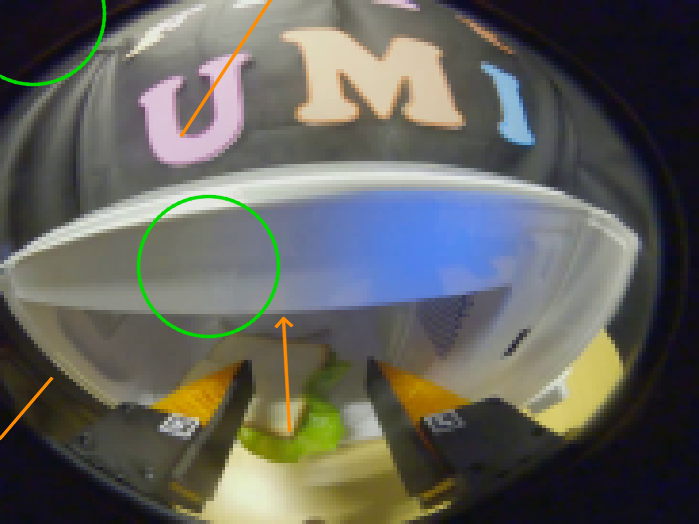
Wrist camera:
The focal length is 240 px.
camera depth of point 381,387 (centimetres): 11.3
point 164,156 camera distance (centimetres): 33.0
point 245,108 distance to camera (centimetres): 32.0
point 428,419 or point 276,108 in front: point 428,419
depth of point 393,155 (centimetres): 40.9
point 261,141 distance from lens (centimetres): 36.3
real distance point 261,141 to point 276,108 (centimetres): 8.4
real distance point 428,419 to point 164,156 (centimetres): 59.3
